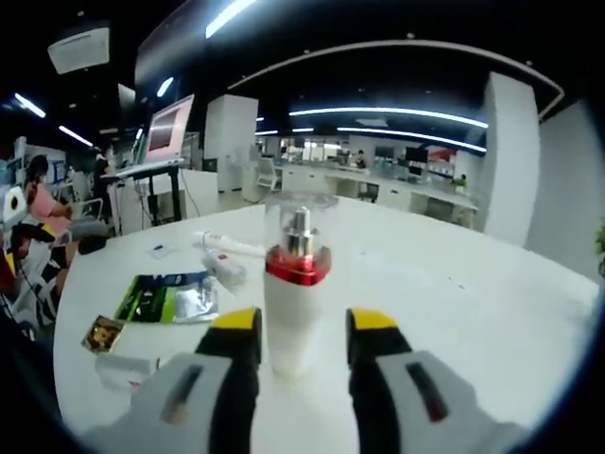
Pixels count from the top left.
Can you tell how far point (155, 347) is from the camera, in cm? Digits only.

14.3

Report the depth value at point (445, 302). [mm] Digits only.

246

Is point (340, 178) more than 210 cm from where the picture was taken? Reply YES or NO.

YES

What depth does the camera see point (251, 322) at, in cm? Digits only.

7.9

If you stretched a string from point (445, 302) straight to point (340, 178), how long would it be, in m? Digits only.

2.498

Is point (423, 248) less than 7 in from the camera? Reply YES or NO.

NO

